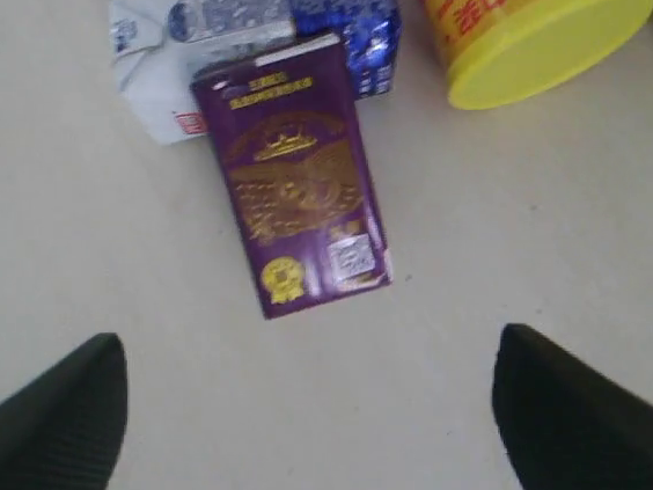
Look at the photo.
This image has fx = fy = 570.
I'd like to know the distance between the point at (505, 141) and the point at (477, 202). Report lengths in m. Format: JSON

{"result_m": 0.030}

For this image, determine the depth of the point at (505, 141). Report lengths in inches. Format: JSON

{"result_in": 9.6}

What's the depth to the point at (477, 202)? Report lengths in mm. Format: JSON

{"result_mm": 240}

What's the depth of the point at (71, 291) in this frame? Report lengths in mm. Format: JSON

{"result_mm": 236}

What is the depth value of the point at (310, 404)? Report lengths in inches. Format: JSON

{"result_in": 9.0}

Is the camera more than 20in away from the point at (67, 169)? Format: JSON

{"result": false}

